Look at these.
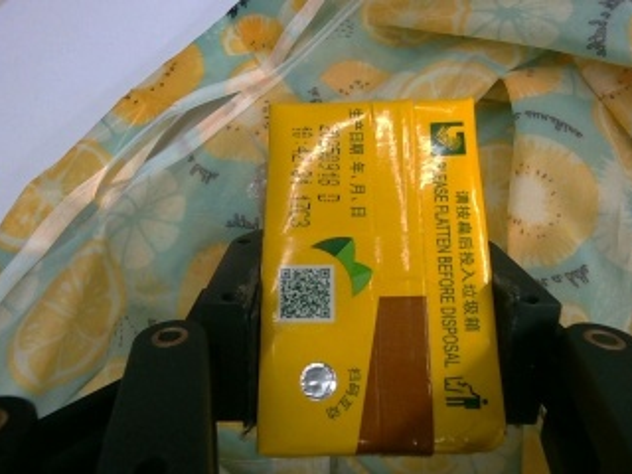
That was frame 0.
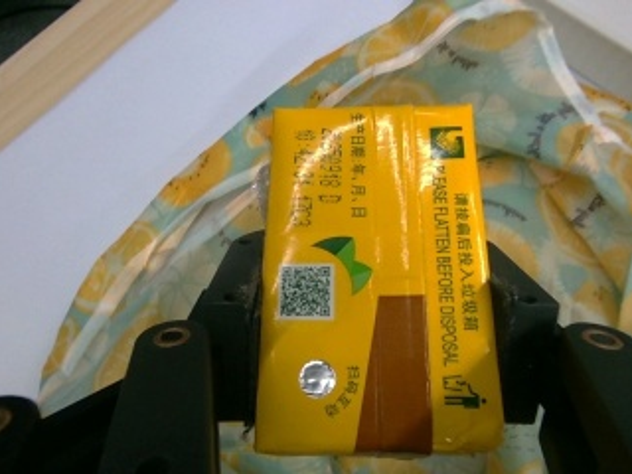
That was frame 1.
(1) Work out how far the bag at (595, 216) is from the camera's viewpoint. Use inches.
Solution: 7.5 in or so.
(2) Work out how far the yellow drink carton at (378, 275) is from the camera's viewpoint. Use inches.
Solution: Around 3.2 in.
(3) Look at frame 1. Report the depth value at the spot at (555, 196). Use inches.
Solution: Estimated at 7.8 in.
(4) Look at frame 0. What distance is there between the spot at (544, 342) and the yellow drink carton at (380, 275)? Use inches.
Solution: They're about 1.2 in apart.
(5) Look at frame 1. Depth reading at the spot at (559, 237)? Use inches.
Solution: Depth: 7.5 in.
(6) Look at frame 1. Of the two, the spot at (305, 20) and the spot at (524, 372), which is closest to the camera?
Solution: Should be the spot at (524, 372).
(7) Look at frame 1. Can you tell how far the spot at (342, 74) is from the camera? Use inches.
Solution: 8.2 in from the camera.
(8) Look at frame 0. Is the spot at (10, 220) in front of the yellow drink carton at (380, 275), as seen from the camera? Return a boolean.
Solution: false
